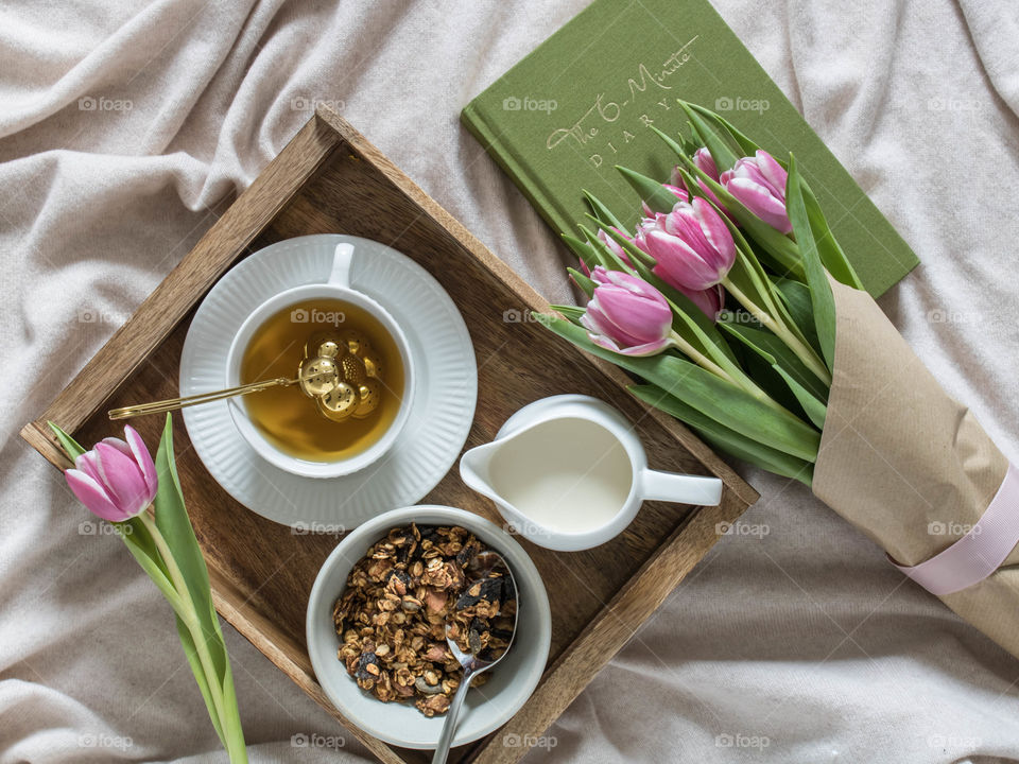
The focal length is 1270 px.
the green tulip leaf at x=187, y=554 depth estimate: 607 mm
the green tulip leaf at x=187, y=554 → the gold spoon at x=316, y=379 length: 108 mm
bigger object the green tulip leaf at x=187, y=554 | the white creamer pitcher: The green tulip leaf
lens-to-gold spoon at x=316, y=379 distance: 645 mm
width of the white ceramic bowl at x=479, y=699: 120 mm
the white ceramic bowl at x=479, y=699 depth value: 640 mm
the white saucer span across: 151 mm
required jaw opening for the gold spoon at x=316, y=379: 38 mm
